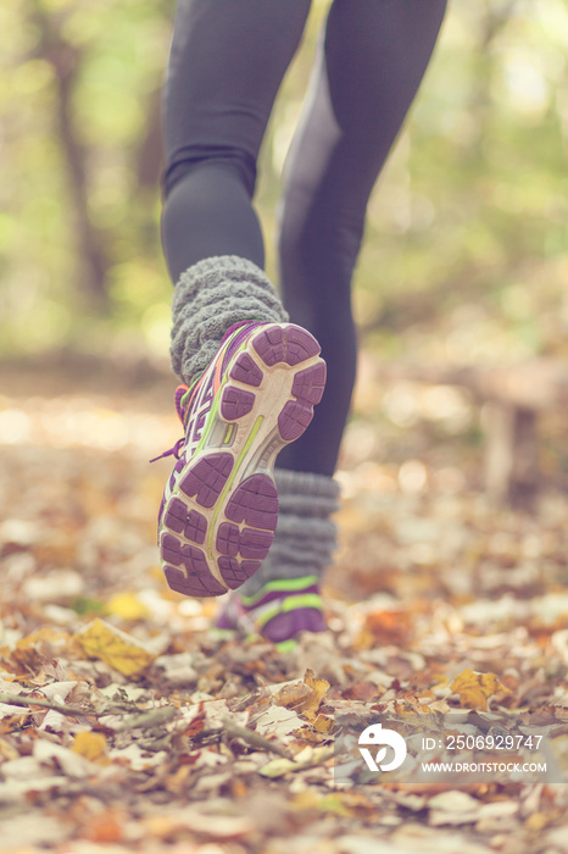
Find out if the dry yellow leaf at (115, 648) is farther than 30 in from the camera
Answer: Yes
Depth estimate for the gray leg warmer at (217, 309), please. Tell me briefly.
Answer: Somewhere near 43.3 in.
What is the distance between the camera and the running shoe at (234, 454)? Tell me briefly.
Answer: Depth: 41.9 in.
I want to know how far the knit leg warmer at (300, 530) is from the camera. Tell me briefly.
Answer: Somewhere near 52.1 in.
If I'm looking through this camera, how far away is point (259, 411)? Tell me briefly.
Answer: Looks like 41.7 in.
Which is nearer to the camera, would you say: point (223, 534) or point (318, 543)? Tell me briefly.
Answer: It looks like point (223, 534) is nearer.
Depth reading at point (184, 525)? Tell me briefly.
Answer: 42.1 in or so.
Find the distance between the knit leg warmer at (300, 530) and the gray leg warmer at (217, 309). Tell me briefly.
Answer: I get 12.6 in.
